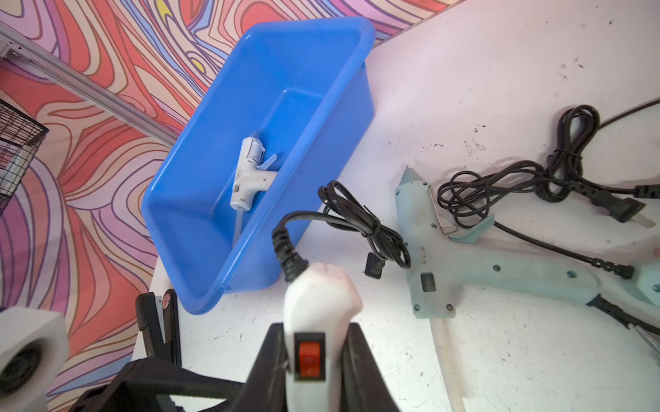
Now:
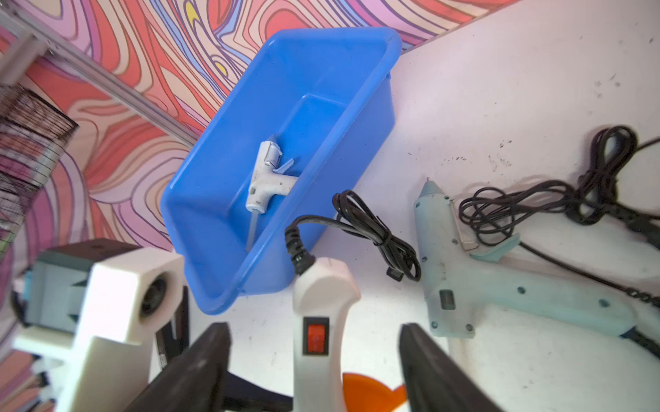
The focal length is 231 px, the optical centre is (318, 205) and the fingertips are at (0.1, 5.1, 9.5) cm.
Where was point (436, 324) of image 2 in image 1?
[419, 307]
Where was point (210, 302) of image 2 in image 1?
[195, 302]
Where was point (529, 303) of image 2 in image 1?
[504, 280]
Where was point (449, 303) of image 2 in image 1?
[430, 285]
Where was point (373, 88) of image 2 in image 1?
[349, 78]
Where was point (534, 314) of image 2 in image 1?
[509, 290]
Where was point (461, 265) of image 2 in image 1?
[440, 248]
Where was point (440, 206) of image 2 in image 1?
[419, 192]
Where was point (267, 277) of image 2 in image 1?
[252, 273]
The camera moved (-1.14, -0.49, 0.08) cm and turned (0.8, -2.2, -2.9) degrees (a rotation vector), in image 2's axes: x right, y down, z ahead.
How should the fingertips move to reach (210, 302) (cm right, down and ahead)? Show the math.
Same point in image 1: (195, 302)
Lens distortion: small
Without the rotation = (195, 302) rotated by (-0.8, 2.2, 2.9) degrees = (201, 298)
Parallax in x = 201 − 210 = -9 px, too small to triangulate
Depth ≈ 27.1 cm
Right of the camera ≈ -12.7 cm
Down from the camera ≈ 10.6 cm
From the fingertips = (right, down, depth) − fingertips = (-12.7, 10.6, 27.1) − (0.1, 5.1, 9.5) = (-12.8, 5.5, 17.6) cm
Between the fingers? no
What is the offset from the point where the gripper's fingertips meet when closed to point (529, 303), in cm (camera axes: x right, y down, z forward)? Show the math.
Same point in image 1: (504, 280)
Lens distortion: small
Without the rotation = (504, 280) rotated by (-0.8, 2.2, 2.9) degrees = (516, 296)
Parallax in x = 516 − 529 = -13 px
Pixels from centre = 516 − 318 = 198 px
Depth = (focal length × move right − pixels from centre × move ahead) ÷ parallax = (231 × (-1.14) − 198 × 0.08) ÷ (-13) = (-263.34 − 15.84) ÷ (-13) = -279.18 ÷ (-13) = 21.5 cm
Right of the camera ≈ 19.7 cm
Down from the camera ≈ 8.5 cm
From the fingertips = (right, down, depth) − fingertips = (19.7, 8.5, 21.5) − (0.1, 5.1, 9.5) = (19.6, 3.4, 12.0) cm
Between the fingers? no
